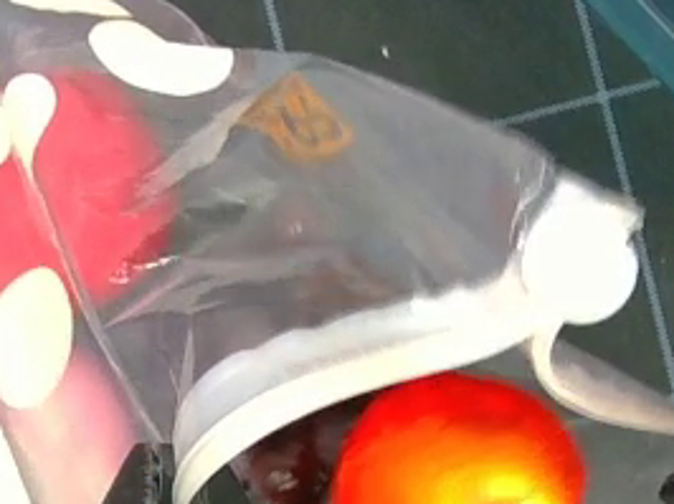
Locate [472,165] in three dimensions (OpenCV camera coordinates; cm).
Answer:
(2.1, -1.3, 16.3)

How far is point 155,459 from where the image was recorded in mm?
131

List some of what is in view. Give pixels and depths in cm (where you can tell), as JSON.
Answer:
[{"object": "white zipper", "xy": [394, 345], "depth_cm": 12.6}, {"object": "red-orange tomato", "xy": [454, 497]}, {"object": "bag", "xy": [74, 224]}]

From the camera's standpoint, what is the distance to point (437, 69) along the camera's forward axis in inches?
14.37

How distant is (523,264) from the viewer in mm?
146

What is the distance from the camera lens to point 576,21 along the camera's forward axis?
0.37m

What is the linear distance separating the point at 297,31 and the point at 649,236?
142 millimetres

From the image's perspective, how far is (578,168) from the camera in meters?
0.36

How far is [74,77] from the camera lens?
19.3cm

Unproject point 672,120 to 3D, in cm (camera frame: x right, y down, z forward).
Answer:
(11.4, -4.4, 36.7)

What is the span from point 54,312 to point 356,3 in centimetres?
21.8

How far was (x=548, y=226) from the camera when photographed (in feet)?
0.49

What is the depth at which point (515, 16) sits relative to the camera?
368 millimetres
